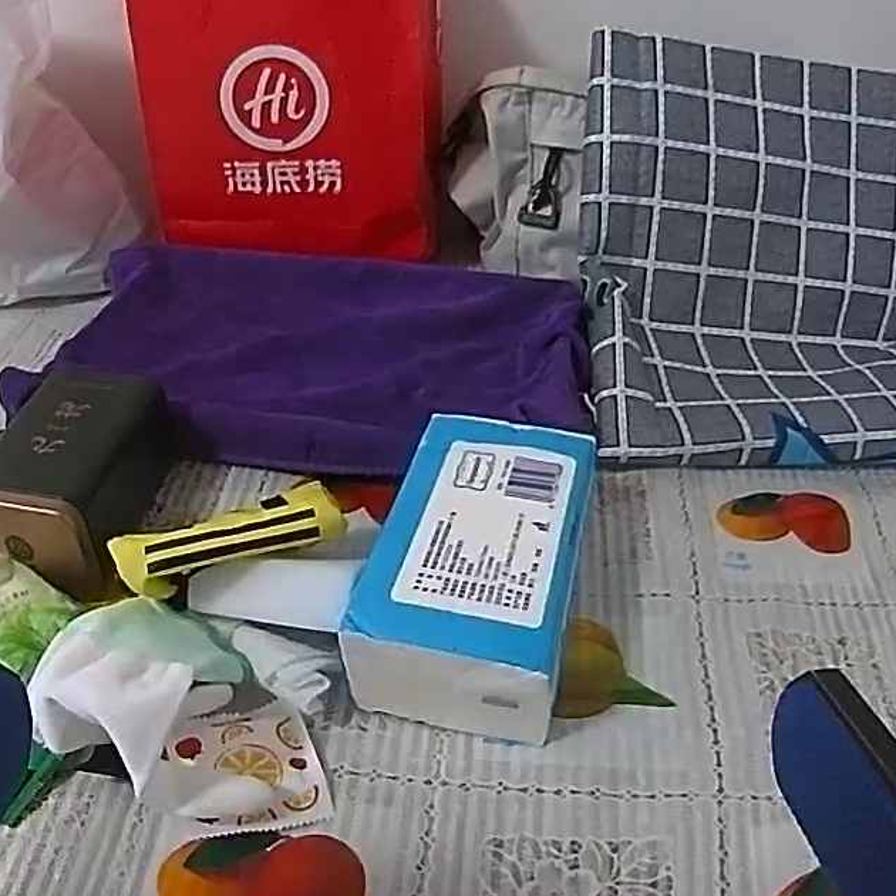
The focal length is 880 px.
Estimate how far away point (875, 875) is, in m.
0.076
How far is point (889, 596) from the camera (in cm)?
42.4
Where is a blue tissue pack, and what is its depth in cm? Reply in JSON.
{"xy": [478, 578], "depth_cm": 36.9}
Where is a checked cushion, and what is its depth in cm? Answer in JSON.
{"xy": [755, 251], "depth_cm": 58.5}
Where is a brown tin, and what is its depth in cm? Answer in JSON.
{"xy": [66, 485], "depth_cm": 41.7}
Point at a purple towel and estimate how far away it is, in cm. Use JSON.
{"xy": [329, 350], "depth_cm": 61.7}
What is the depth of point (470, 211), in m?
0.688
